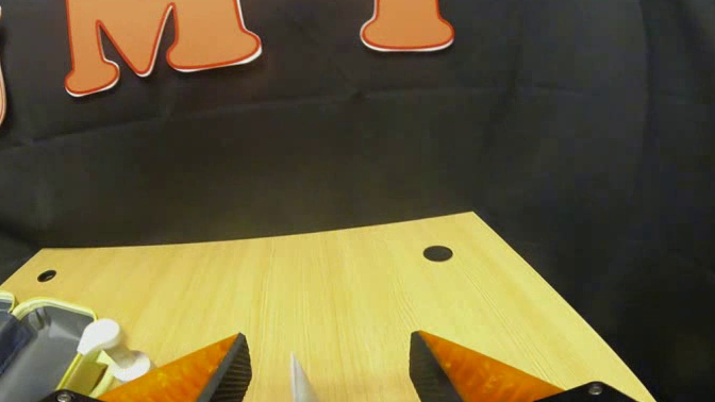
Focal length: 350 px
Measured from the camera, the closer of point [279, 210] and point [177, 144] is point [177, 144].
In the depth comparison of point [250, 284] and point [461, 160], the closer one is point [250, 284].
Point [493, 236] sits 25.6 in from the camera.
The 3D distance between point [461, 160] and point [493, 236] comes to 7.4 in.
